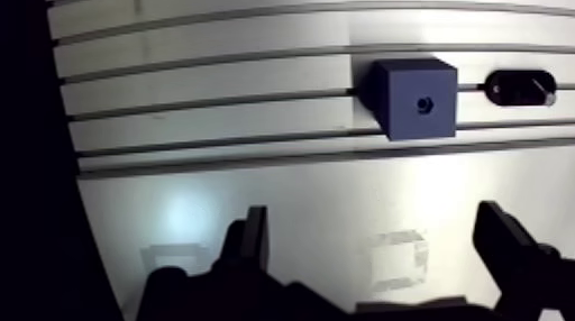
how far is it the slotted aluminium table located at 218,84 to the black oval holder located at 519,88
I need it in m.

0.363 m

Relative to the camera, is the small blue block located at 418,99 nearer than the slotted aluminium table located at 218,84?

Yes

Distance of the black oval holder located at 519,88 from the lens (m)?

0.468 m

